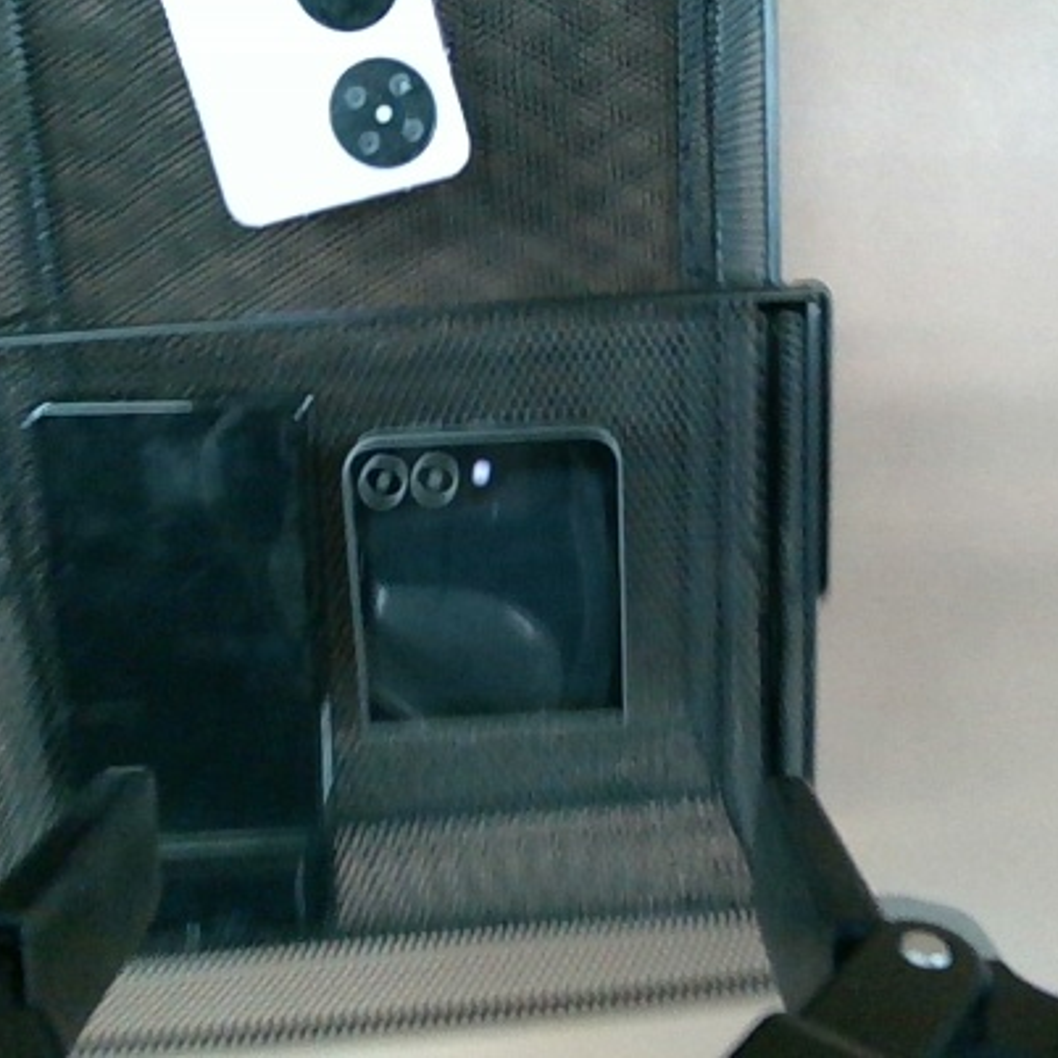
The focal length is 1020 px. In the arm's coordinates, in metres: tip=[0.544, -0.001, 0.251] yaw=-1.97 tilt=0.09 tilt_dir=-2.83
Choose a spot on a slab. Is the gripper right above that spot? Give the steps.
Slab: at (175, 611)
Where the gripper would land: (464, 473)
Offset right in the image ≈ -0.077 m
Offset up in the image ≈ -0.008 m
Image right, in the arm's axes = (cos(yaw), sin(yaw)) = (cos(-1.97), sin(-1.97)) = (-0.389, -0.921)
Image up, in the arm's axes = (-sin(yaw), cos(yaw)) = (0.921, -0.389)
Move = offset right × image right + offset up × image up = -0.077 × (-0.389, -0.921) + (-0.008) × (0.921, -0.389) = (0.023, 0.074) m
Target = tip + move = (0.544, -0.001) + (0.023, 0.074) = (0.567, 0.073) m
Length of the move = √(0.023² + 0.074²) = 0.077 m
Lined up (within 0.02 m)? 0.077 ≥ 0.02, so no
